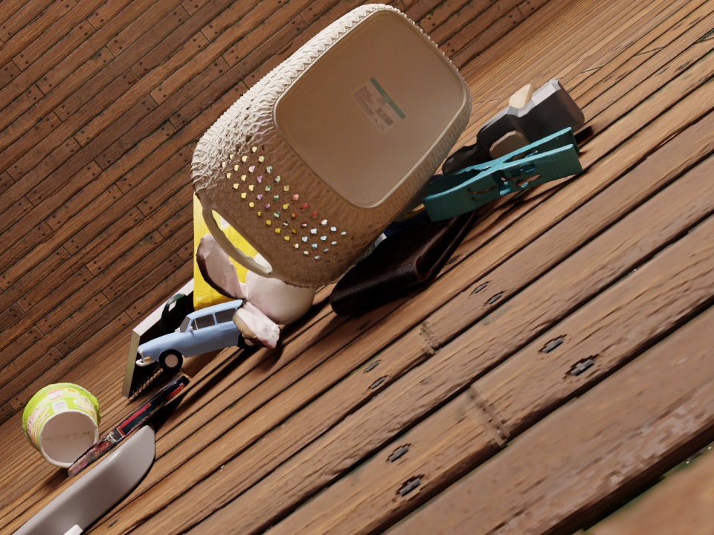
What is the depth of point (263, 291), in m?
0.642
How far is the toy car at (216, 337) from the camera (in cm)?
72.4
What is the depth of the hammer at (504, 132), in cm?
71.1
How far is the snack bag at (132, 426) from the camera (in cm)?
71.9
